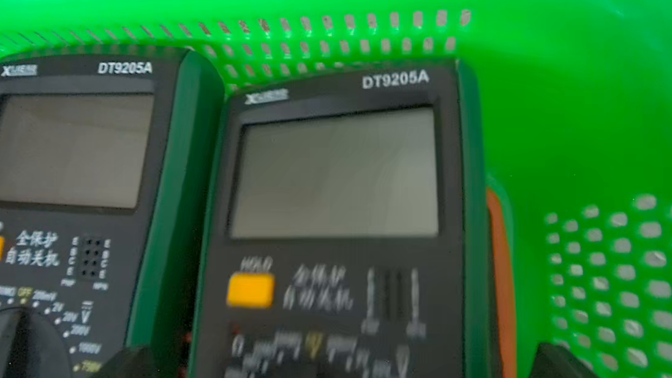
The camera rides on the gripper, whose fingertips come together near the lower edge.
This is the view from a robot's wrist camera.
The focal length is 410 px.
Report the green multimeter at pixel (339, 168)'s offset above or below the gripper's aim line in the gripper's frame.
up: 3 centimetres
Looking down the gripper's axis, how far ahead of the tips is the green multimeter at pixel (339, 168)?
4 centimetres
